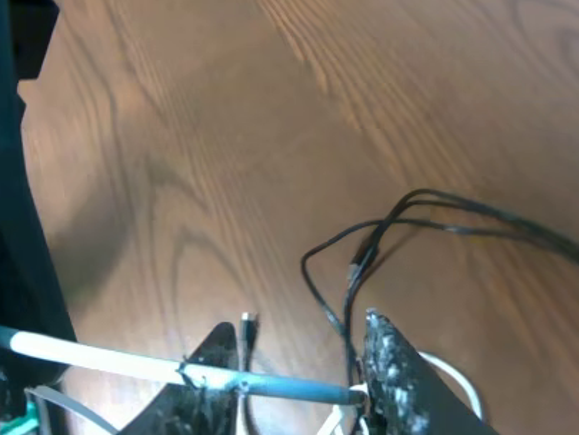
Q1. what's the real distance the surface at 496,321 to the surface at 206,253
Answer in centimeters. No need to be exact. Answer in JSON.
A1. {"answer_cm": 27}

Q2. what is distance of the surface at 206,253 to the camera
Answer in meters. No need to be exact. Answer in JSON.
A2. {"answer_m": 0.47}

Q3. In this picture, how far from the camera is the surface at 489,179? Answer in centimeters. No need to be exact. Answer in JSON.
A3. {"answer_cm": 44}

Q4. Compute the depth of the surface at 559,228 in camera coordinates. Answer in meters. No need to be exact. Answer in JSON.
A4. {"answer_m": 0.40}

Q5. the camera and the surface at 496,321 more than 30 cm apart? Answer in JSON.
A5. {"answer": true}

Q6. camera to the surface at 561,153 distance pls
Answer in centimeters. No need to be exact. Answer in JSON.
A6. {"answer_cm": 43}

